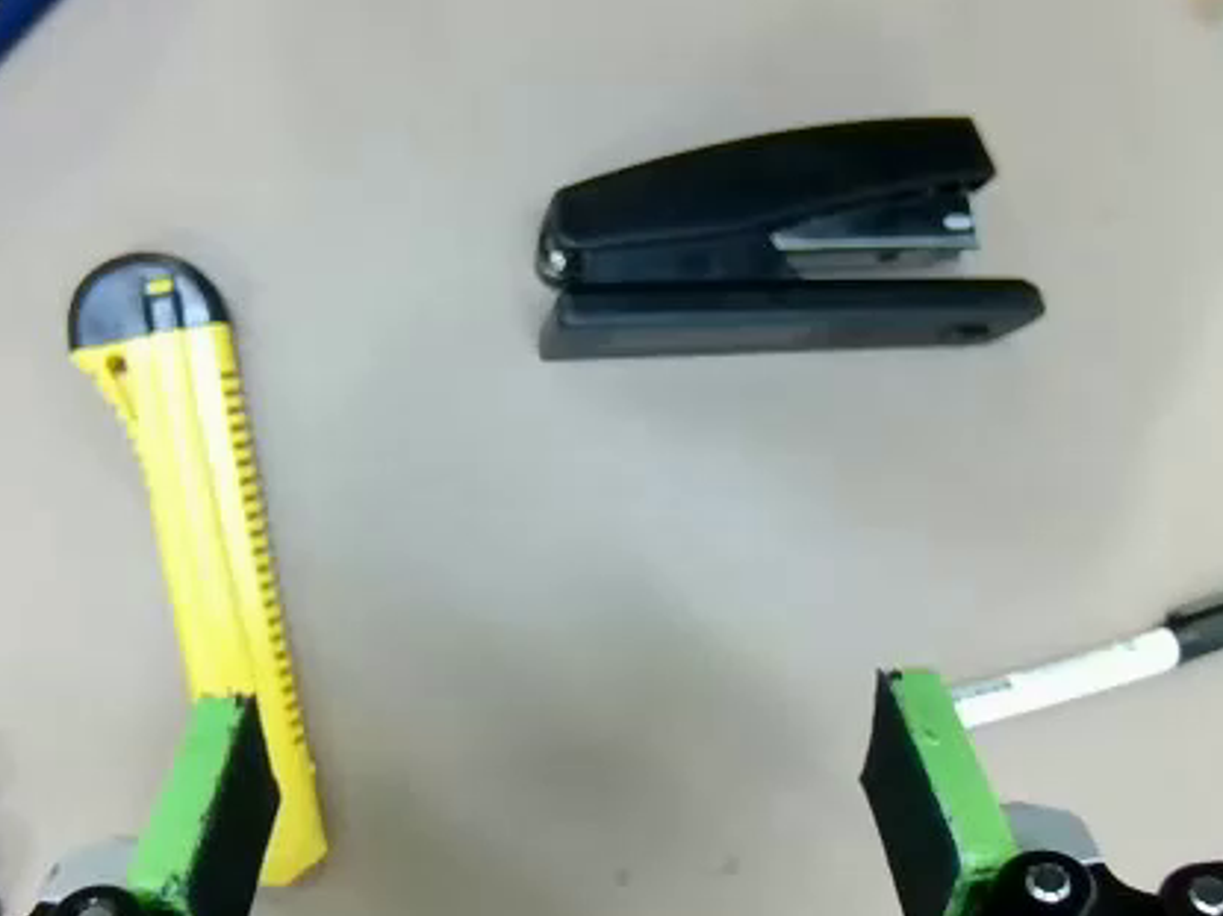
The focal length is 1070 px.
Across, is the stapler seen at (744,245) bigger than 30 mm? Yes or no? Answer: Yes
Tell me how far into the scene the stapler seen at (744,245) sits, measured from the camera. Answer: 237 mm
